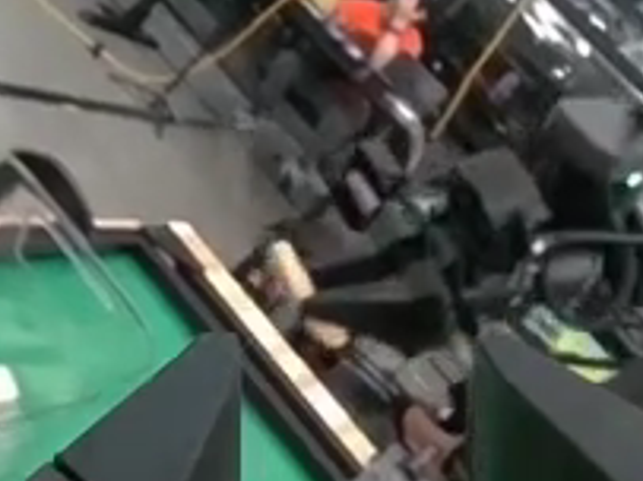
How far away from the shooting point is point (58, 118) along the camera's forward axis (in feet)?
11.140

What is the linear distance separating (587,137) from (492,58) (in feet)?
13.901

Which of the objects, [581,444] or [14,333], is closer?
[581,444]

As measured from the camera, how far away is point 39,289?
0.715 metres

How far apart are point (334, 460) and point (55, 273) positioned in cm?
30.7

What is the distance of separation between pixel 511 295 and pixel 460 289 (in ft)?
0.099

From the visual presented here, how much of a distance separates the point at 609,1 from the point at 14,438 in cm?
449.1

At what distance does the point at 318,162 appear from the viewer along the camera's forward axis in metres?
4.727

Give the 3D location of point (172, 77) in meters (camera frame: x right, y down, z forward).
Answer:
(-0.697, -0.762, 4.728)

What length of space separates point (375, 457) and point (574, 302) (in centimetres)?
40.3

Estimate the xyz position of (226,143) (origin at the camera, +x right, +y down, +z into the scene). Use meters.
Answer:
(-0.449, -0.455, 4.775)

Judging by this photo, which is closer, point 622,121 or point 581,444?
point 581,444

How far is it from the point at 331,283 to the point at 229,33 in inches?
169.95

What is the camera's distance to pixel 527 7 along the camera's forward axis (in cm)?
468.9

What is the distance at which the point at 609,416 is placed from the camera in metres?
0.086

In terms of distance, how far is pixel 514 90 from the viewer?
470.0cm

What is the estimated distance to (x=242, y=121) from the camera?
4843mm

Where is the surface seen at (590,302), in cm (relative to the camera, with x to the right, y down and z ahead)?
(15.7, 3.6, 61.4)

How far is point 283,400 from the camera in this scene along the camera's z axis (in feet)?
2.997

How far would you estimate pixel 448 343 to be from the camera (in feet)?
1.953
